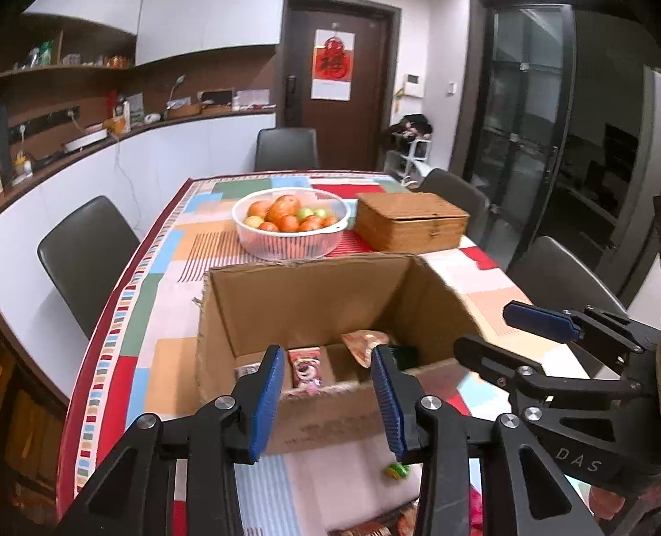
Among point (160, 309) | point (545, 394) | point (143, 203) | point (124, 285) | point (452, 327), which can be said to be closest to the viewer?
point (545, 394)

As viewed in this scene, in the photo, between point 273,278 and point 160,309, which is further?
point 160,309

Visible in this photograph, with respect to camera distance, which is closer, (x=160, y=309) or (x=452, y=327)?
(x=452, y=327)

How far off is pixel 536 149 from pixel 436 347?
153.9 cm

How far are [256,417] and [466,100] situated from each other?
81.97 inches

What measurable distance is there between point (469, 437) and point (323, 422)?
5.94 inches

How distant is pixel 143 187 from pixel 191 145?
0.45 m

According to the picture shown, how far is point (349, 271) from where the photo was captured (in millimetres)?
292

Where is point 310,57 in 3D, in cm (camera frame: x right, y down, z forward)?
(-15.8, -176.7, 176.7)

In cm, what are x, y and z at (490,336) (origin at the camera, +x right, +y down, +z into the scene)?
(27.7, 11.5, 40.1)

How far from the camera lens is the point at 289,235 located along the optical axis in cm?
48.0

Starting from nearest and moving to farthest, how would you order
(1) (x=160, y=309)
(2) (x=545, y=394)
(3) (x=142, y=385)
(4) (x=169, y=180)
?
(2) (x=545, y=394) → (3) (x=142, y=385) → (1) (x=160, y=309) → (4) (x=169, y=180)

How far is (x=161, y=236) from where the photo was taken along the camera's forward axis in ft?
1.93

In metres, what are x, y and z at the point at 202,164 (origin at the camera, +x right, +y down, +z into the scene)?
(-0.895, -0.744, 1.673)

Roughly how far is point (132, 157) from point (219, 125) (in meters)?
0.63

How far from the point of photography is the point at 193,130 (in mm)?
1515

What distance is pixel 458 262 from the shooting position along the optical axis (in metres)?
0.59

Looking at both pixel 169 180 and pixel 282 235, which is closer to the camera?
pixel 282 235

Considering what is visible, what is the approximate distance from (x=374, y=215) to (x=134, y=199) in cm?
146.1

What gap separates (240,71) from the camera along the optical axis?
157.1 centimetres

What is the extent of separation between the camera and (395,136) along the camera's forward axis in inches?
82.23

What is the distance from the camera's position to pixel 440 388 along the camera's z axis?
8.21 inches

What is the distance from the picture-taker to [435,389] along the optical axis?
206 mm
